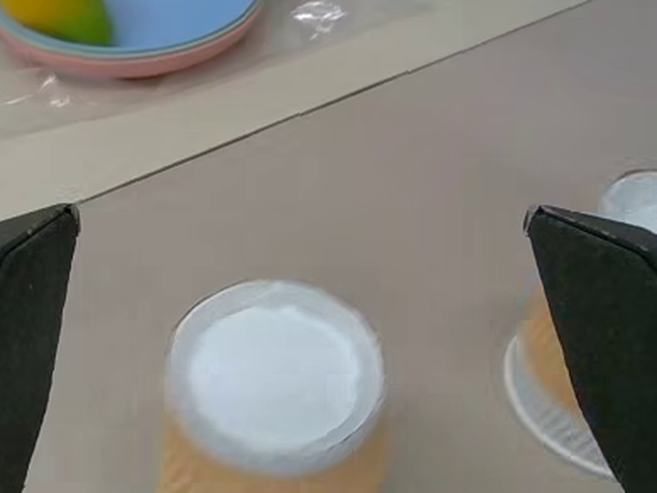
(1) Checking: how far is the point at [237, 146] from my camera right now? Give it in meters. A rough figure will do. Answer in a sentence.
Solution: The camera is separated from the point at [237, 146] by 0.37m.
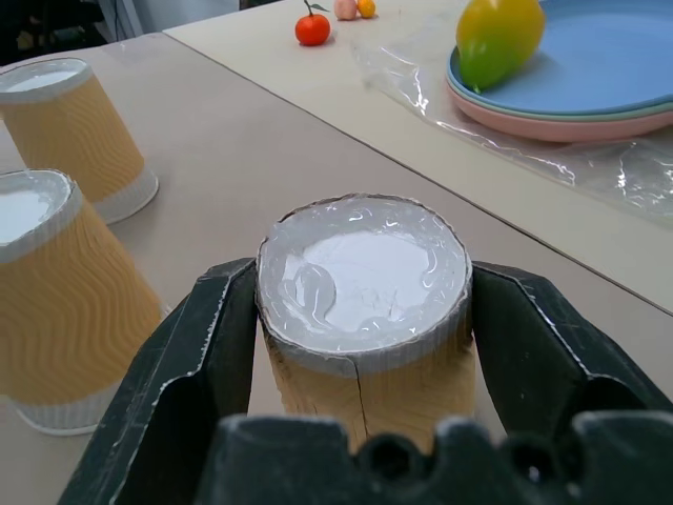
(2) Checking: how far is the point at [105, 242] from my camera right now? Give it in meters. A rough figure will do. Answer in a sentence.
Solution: The camera is separated from the point at [105, 242] by 0.15m.
